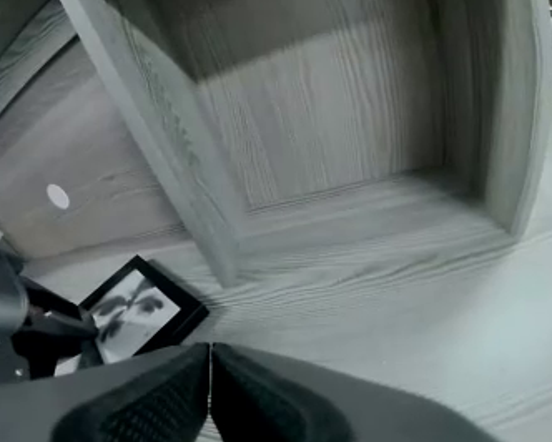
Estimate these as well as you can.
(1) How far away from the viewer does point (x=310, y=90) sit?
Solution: 24.1 cm.
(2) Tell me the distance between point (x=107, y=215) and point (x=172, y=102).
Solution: 26.3 cm.
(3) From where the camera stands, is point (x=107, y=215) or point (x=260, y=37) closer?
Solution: Point (x=260, y=37).
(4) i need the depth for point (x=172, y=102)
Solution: 17.4 cm.
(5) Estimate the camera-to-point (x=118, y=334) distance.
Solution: 18.9 cm.
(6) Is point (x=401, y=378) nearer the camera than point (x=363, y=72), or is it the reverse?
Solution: Point (x=401, y=378).
